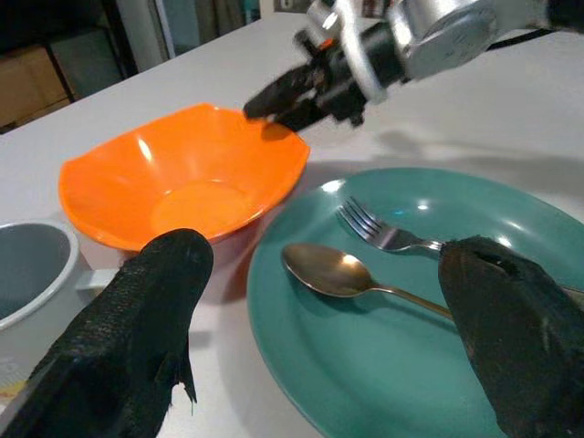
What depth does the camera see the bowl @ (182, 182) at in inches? 13.9 inches
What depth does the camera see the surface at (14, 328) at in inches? 6.7 inches
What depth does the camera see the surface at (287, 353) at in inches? 8.1 inches
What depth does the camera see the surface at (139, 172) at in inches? 13.2 inches
